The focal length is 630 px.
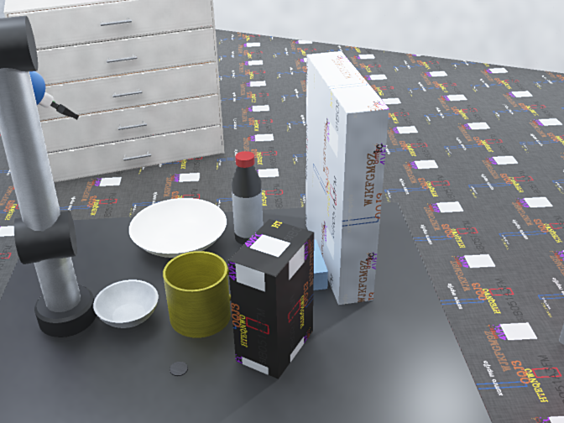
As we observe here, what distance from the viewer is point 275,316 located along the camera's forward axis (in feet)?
2.480

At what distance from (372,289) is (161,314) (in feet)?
1.012

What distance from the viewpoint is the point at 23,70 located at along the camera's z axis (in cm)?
72.3

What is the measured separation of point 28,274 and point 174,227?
25.2 cm

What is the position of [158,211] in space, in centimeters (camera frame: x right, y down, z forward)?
(-21.7, 0.1, 110.3)

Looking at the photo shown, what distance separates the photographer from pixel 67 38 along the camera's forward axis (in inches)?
87.06

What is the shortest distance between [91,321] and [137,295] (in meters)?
0.078

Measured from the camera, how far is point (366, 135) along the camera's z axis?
0.787 metres

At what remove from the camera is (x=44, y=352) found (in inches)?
33.72

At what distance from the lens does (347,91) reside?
821 millimetres

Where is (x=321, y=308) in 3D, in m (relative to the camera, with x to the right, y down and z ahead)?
(0.058, 0.141, 0.926)

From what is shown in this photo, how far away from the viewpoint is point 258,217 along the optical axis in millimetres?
1038

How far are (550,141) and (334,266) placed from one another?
2.087 meters

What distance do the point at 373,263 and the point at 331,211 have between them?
94mm

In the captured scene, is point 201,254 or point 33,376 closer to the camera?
point 33,376

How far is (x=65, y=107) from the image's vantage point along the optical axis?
1.181 meters

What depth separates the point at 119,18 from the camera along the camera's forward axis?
2.235m

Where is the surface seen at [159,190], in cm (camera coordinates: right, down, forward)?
(-47.4, -8.2, 242.7)

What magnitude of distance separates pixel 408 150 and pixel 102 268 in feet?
6.129
